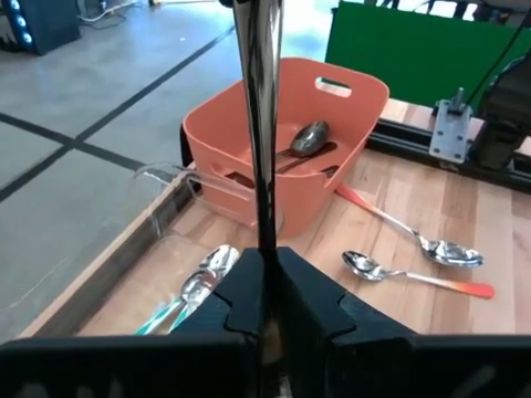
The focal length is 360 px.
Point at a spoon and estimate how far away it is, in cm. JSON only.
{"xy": [366, 269], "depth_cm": 40.2}
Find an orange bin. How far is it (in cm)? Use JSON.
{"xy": [344, 103], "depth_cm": 55.3}
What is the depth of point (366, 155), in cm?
57.6
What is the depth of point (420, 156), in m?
0.554
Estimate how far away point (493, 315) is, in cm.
37.7
